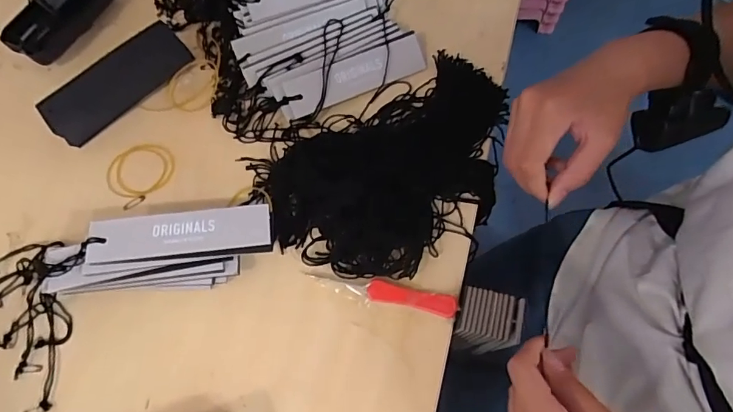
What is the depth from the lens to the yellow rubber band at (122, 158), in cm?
38.2
